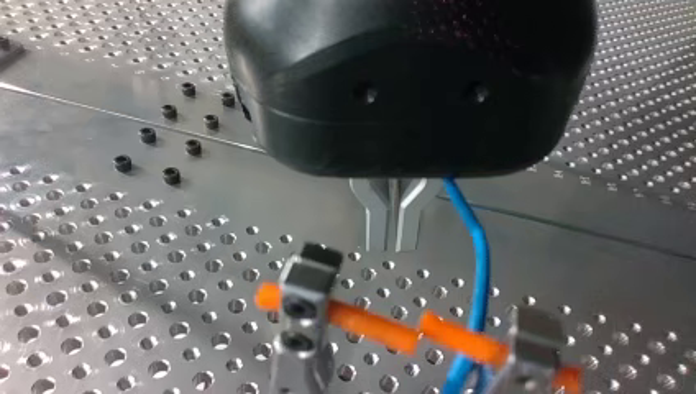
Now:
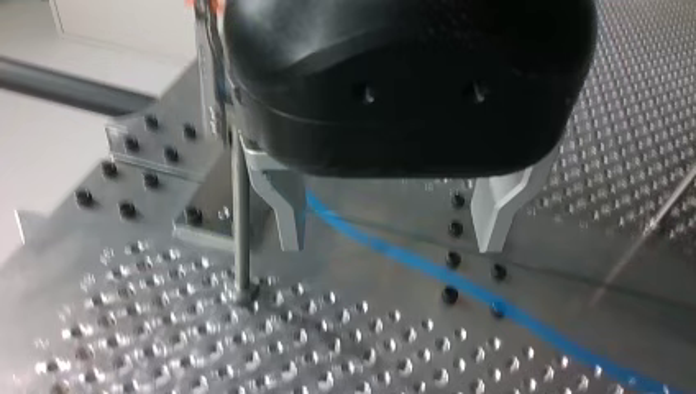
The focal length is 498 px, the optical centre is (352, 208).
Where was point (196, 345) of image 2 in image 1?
out of view
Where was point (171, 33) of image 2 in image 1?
out of view
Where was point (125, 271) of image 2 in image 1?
out of view
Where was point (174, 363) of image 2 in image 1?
out of view
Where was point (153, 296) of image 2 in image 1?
out of view
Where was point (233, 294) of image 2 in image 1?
out of view
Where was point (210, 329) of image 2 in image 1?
out of view
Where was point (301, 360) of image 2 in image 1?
out of view
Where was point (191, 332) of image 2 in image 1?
out of view
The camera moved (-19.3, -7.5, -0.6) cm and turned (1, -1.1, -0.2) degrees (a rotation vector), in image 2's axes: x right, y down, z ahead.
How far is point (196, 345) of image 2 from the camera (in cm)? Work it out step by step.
In image 1: out of view, so can't triangulate
Depth by eye: about 26.6 cm
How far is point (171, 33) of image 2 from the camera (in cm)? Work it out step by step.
In image 1: out of view, so can't triangulate
Depth by eye: about 166.0 cm
